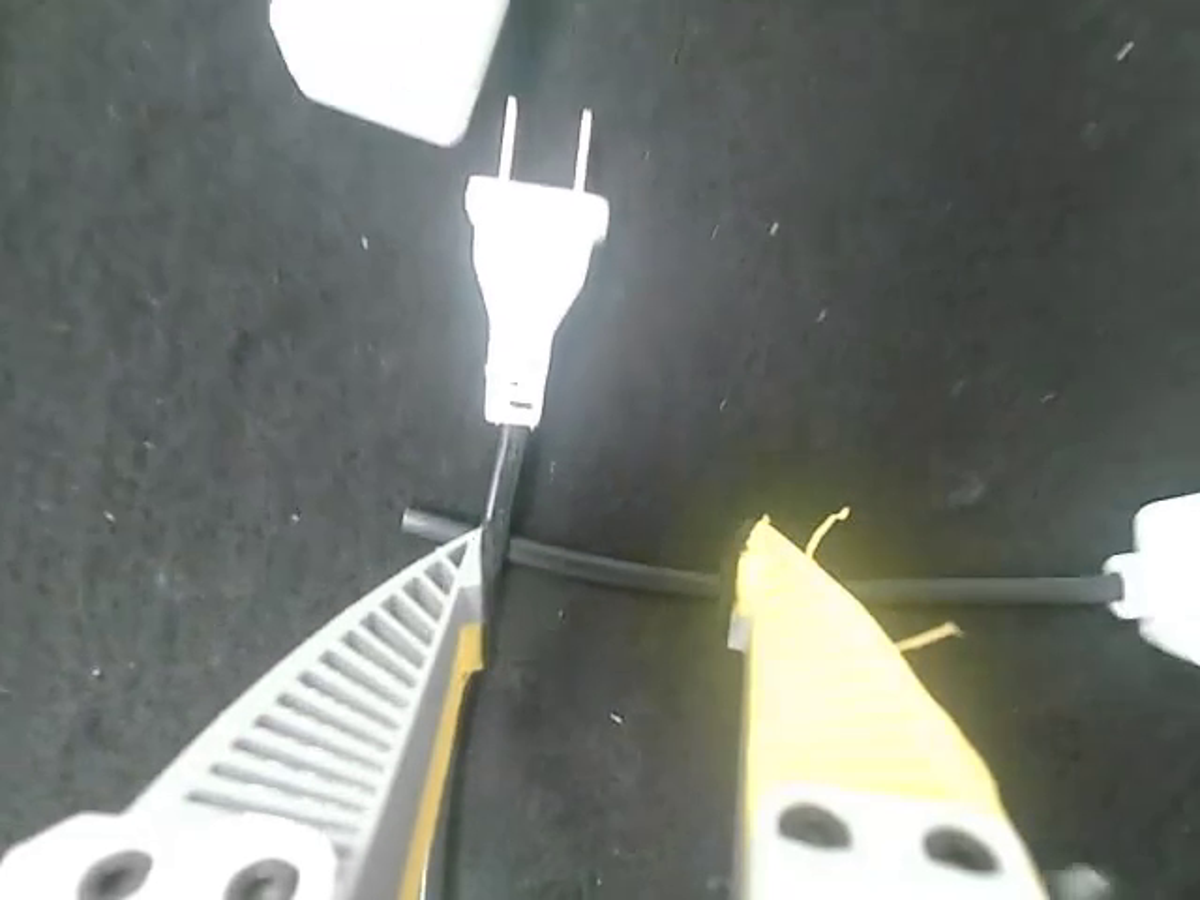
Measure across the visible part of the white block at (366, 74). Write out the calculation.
Physical span ≈ 3.2 cm
Endpoints: (291, 74), (484, 74)
Span in the image = 484 - 291 = 193 px
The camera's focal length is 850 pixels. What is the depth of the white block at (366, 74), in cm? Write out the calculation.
Depth = focal length × physical span / span in the image = 850 × 3.2 / 193 = 14.1 cm
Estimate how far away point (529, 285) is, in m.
0.14
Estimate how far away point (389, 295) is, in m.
0.16
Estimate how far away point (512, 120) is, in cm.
15.6
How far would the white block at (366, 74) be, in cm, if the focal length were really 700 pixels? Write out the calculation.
Depth = focal length × physical span / span in the image = 700 × 3.2 / 193 = 11.6 cm
